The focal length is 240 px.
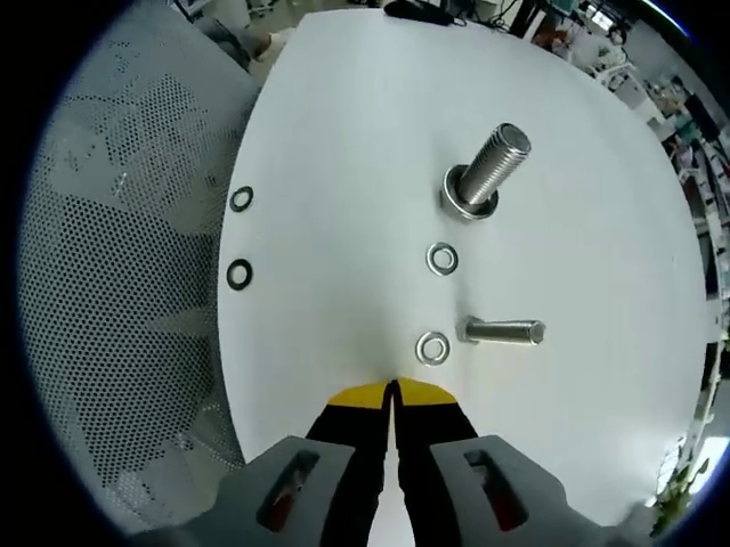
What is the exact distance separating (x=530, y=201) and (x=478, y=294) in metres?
0.090

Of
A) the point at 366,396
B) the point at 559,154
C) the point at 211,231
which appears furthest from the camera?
the point at 559,154

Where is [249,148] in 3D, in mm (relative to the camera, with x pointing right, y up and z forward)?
(-102, 96, 146)

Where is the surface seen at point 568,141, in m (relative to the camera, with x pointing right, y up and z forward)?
(0.207, 0.148, 0.177)

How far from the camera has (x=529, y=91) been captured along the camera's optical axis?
0.191m

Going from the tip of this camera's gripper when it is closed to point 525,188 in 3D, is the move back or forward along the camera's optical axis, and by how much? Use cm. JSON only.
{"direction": "forward", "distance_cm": 2.7}

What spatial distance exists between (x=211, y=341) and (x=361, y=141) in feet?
0.572

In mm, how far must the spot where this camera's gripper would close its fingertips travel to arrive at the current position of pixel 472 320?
50

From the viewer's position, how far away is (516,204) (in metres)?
0.151

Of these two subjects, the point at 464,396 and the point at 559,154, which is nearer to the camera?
the point at 464,396

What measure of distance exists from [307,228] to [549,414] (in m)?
0.211

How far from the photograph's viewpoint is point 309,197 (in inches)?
5.53

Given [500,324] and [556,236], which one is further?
[556,236]

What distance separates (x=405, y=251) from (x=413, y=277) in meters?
0.016

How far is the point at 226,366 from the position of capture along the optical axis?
117 mm

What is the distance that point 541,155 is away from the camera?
0.165 meters

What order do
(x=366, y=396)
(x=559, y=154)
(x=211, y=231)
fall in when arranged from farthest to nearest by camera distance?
(x=559, y=154) → (x=211, y=231) → (x=366, y=396)

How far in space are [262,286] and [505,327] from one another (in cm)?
12.7

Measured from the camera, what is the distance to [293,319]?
4.96 inches

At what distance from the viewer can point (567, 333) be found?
135 mm

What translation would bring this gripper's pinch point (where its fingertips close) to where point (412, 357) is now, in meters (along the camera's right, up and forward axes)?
(0.005, 0.010, -0.001)

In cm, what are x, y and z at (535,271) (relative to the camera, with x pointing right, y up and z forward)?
(10.5, 0.2, 14.2)

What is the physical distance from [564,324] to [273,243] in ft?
0.671

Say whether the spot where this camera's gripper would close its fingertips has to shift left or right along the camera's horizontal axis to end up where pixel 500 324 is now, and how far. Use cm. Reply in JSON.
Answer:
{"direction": "right", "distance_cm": 4.1}

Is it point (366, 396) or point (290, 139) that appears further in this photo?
point (290, 139)

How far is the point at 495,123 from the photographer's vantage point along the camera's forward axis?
6.59 inches

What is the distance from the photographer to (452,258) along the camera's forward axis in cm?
13.9
